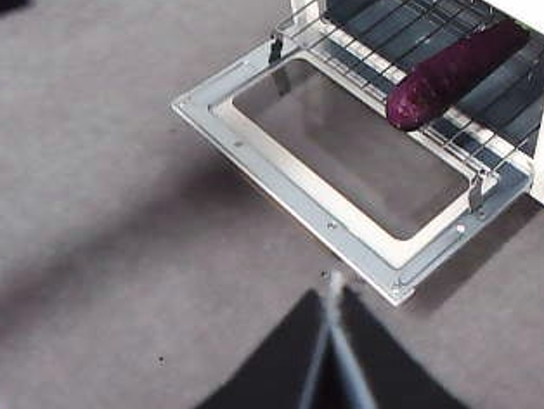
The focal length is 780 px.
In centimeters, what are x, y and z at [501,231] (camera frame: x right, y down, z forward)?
(19.3, 2.3, 64.9)

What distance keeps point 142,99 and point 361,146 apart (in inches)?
8.88

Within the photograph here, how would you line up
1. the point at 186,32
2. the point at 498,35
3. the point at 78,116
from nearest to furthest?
1. the point at 498,35
2. the point at 78,116
3. the point at 186,32

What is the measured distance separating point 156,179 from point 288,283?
166 millimetres

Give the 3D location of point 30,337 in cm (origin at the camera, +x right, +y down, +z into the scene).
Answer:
(-19.1, 10.5, 65.0)

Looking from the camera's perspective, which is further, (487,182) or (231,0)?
(231,0)

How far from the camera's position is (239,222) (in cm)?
68.7

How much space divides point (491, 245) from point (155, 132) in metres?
0.33

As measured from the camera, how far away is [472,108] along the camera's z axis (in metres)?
0.69

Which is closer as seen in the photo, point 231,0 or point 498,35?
point 498,35

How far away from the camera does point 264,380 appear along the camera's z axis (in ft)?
0.32

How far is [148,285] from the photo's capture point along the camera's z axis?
66.3 centimetres

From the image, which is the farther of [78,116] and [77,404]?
[78,116]

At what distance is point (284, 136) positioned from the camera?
2.412ft

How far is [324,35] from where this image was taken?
745mm

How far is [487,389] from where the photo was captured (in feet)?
1.89

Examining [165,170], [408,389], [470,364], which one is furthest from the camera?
[165,170]

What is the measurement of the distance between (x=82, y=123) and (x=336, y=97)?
0.25 meters

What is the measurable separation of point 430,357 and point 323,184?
0.16m

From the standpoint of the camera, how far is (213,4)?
848 mm

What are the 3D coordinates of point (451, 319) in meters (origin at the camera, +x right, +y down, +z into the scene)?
(0.141, 0.091, 0.611)

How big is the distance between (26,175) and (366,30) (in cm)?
35.0

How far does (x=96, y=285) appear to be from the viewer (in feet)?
2.19
